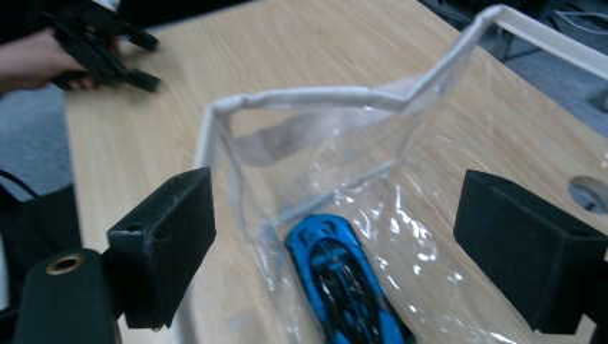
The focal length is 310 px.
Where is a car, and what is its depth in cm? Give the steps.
Position in the image: (352, 294)
Opposite edges: (311, 304), (371, 271)
Size in the image = sqrt((371 - 311)^2 + (304 - 271)^2) = 68 px
Actual size ≈ 6.1 cm
Depth = focal length * actual size / size in the image = 310 * 6.1 / 68 = 27.8 cm
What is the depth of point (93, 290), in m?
0.05
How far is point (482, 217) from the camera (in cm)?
8.8
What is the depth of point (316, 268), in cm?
28.2
